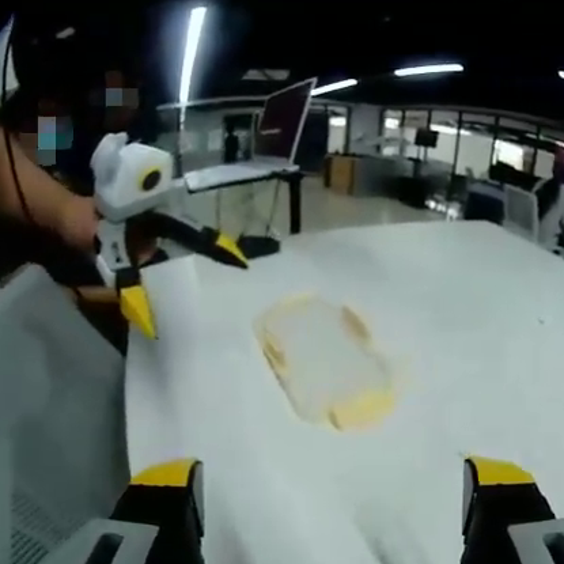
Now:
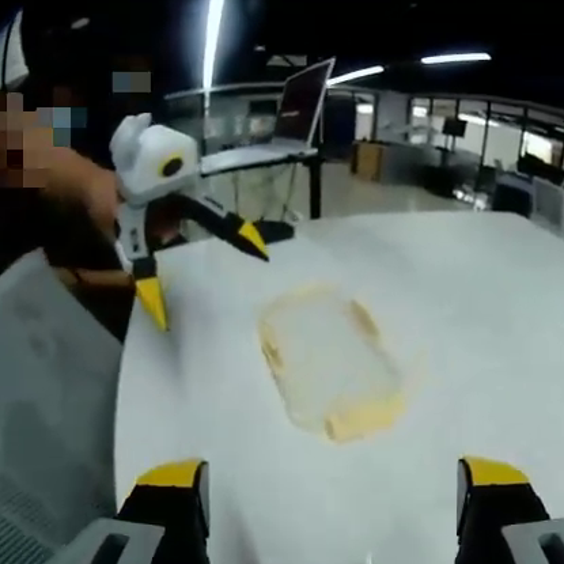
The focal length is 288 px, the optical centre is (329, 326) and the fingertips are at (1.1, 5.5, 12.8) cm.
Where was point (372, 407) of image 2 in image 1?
[369, 402]
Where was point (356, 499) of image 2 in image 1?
[364, 481]
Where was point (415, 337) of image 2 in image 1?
[402, 339]
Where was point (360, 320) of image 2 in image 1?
[351, 324]
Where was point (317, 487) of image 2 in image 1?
[327, 472]
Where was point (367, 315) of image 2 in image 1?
[358, 320]
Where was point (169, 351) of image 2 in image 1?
[170, 358]
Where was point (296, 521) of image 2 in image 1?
[312, 504]
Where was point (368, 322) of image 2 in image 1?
[359, 326]
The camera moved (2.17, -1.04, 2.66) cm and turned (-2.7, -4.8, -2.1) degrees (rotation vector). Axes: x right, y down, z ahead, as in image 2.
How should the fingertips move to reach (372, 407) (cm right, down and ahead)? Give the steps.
In image 1: (369, 402)
Lens distortion: small
With the camera's turn undone = (369, 402) rotated by (2.7, 4.8, 2.1) degrees = (391, 391)
Disparity in x = 391 - 372 = 19 px
Pixels from centre = 391 - 329 = 62 px
Depth = (focal length · move right - pixels from centre · move ahead) / disparity = (288 · 2.17 - 62 · 2.66) / 19 = (624.96 - 164.92) / 19 = 460.04 / 19 = 24.2 cm
Right of the camera ≈ 3.7 cm
Down from the camera ≈ 7.1 cm
Offset = (right, down, depth) - fingertips = (3.7, 7.1, 24.2) - (1.1, 5.5, 12.8) = (2.6, 1.6, 11.4) cm
If I closed now, would that point be between the fingertips? no
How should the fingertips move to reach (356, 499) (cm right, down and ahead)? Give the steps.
In image 1: (364, 481)
Lens distortion: too large to triangulate
Depth ≈ 17.4 cm
Right of the camera ≈ 1.9 cm
Down from the camera ≈ 12.1 cm
Offset = (right, down, depth) - fingertips = (1.9, 12.1, 17.4) - (1.1, 5.5, 12.8) = (0.8, 6.6, 4.6) cm
If I closed now, would that point be between the fingertips? no
